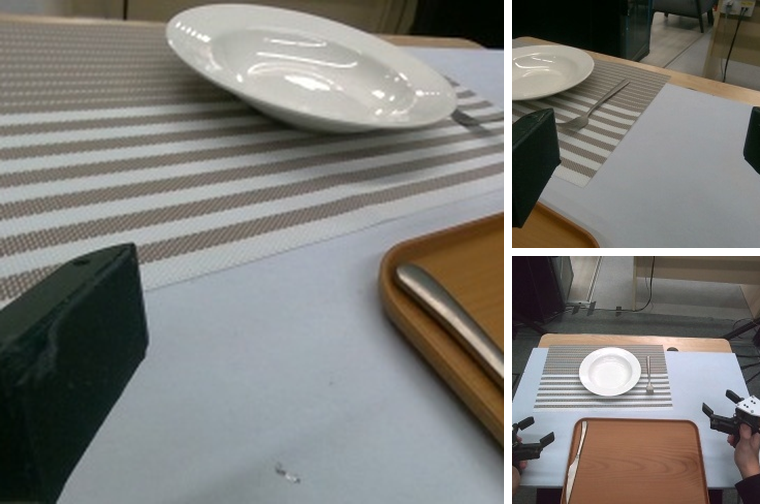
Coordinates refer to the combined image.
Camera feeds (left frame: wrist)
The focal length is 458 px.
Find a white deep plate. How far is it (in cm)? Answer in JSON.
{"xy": [309, 66], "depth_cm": 39.0}
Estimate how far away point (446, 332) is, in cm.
19.6
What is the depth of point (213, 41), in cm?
33.1
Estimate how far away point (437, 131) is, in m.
0.374
